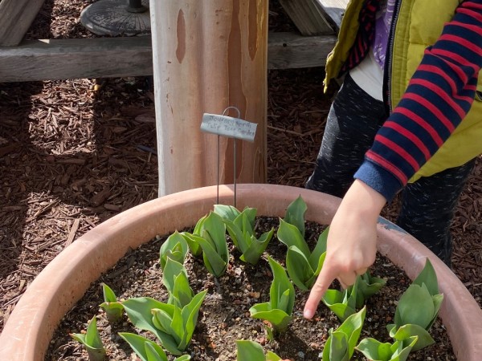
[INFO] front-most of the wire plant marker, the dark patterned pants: The wire plant marker
